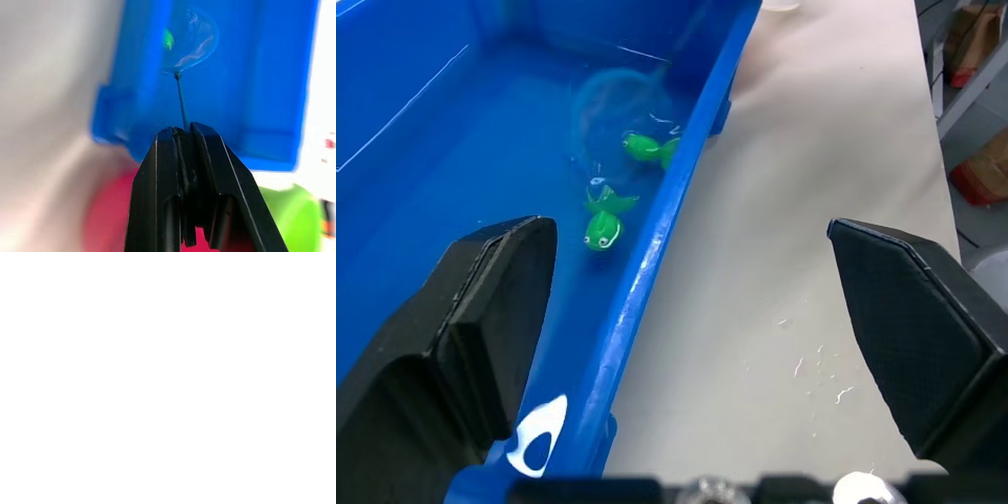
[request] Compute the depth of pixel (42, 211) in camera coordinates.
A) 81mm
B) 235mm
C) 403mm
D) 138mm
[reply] D) 138mm
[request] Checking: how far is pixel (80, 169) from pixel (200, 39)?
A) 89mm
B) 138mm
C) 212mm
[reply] B) 138mm
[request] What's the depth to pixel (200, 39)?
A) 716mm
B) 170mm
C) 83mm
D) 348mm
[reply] B) 170mm
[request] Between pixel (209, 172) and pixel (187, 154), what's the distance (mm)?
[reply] 12mm
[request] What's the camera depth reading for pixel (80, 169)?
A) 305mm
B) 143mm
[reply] B) 143mm
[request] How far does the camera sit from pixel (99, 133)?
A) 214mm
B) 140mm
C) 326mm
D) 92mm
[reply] B) 140mm
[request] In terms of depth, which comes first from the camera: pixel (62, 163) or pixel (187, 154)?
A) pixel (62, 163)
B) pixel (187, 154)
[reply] B) pixel (187, 154)
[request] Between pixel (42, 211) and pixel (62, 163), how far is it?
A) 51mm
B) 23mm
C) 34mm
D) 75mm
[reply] C) 34mm
